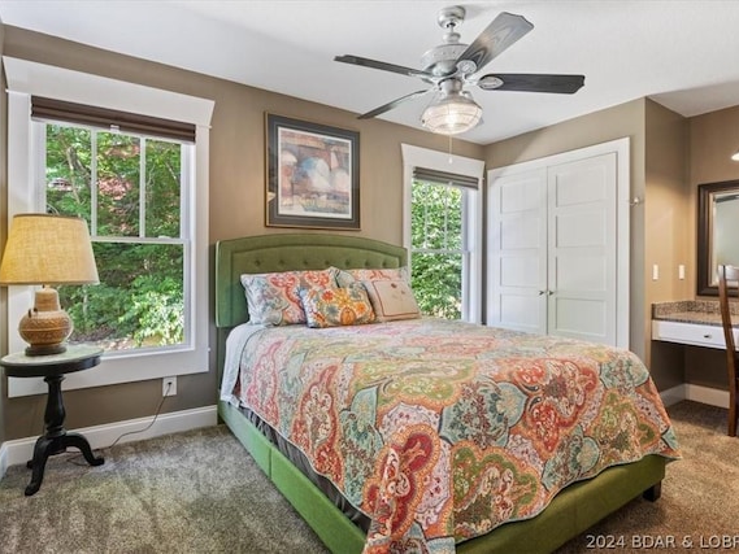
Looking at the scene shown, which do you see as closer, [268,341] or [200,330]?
[268,341]

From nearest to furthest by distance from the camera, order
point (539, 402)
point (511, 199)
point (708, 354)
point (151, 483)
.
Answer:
point (539, 402) → point (151, 483) → point (708, 354) → point (511, 199)

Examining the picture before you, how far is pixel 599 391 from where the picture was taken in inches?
69.3

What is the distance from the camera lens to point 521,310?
14.3ft

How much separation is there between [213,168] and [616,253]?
3320mm

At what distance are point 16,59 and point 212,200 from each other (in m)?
1.30

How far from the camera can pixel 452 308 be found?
4651mm

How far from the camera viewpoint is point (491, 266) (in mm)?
4674

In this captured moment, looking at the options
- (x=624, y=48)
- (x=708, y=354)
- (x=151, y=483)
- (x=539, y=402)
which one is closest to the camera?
(x=539, y=402)

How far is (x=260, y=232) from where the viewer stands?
10.9ft

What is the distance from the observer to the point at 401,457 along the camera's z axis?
4.06ft

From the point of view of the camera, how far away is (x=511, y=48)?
2641 millimetres

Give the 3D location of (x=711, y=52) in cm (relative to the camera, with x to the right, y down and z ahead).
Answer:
(218, -143, 267)

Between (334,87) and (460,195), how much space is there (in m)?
2.02

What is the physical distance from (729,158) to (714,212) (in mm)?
446

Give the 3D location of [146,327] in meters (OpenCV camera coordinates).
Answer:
(-1.55, 0.35, 2.92)

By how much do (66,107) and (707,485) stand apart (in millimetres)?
4209

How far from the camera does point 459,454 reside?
1287 mm

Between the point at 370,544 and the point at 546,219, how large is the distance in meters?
3.64

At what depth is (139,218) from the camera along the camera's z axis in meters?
2.88

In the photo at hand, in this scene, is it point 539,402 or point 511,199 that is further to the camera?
point 511,199

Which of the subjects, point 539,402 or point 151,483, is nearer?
point 539,402

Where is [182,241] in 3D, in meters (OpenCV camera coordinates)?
(-1.34, -0.25, 3.00)
